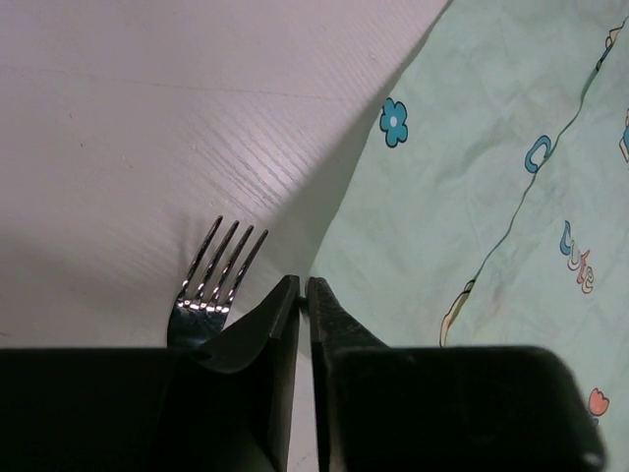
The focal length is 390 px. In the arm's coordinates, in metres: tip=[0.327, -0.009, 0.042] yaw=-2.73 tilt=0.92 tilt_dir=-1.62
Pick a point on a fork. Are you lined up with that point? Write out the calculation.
Fork: at (200, 312)
Where the gripper would land, going straight down: (268, 270)
Error right in the picture: about -0.032 m
Error up in the picture: about -0.016 m
Picture right, in the arm's axes = (cos(yaw), sin(yaw)) = (cos(-2.73), sin(-2.73)) = (-0.916, -0.400)
Picture up, in the arm's axes = (-sin(yaw), cos(yaw)) = (0.400, -0.916)
Move = error right * picture right + error up * picture up = -0.032 * (-0.916, -0.400) + (-0.016) * (0.400, -0.916) = (0.023, 0.027) m
Target = tip + move = (0.327, -0.009) + (0.023, 0.027) = (0.350, 0.018) m
Distance to move = sqrt(0.023^2 + 0.027^2) = 0.035 m
Lined up (within 0.02 m)? 0.035 >= 0.02, so no
